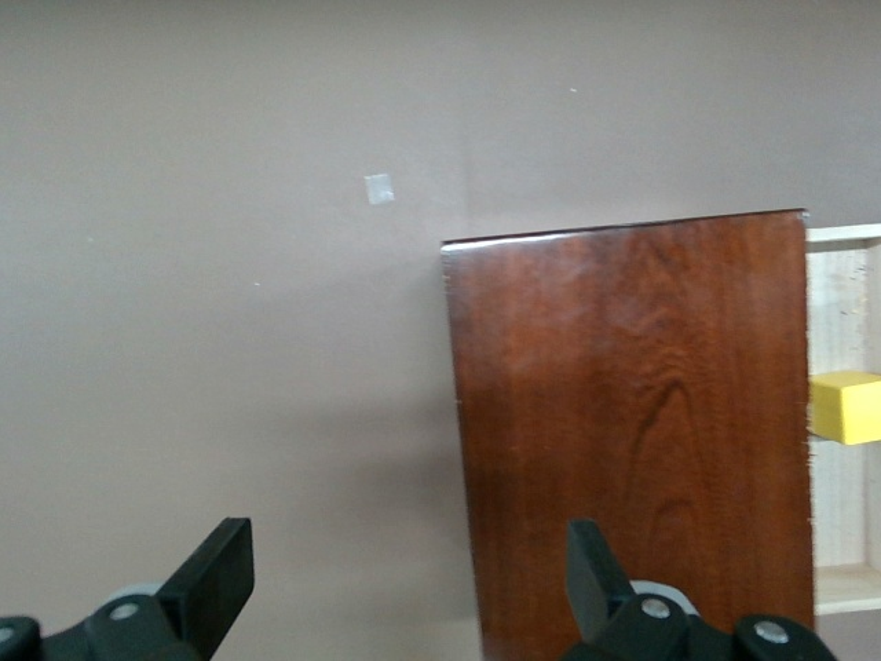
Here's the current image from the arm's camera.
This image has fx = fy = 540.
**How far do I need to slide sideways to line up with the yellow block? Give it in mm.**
Just about 334 millimetres to the right.

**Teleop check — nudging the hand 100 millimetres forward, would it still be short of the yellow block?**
yep

